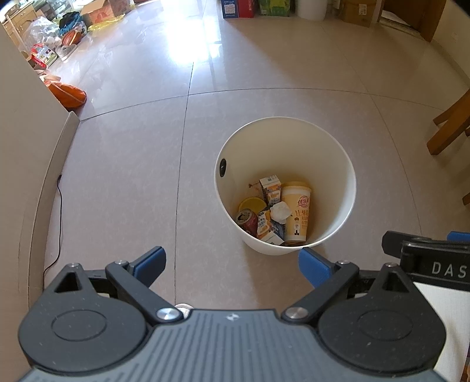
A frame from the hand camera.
**Question:** Would you say the small carton at [271, 184] is wider than 2.7in?
**Answer:** No.

**Question:** how far and which way, in camera directions (left/right, up/down, forward/back), is the white bucket at [296, 141] from the small carton at [271, 184]?
**Answer:** Right 1.5in, up 3.2in and back 2.8in.

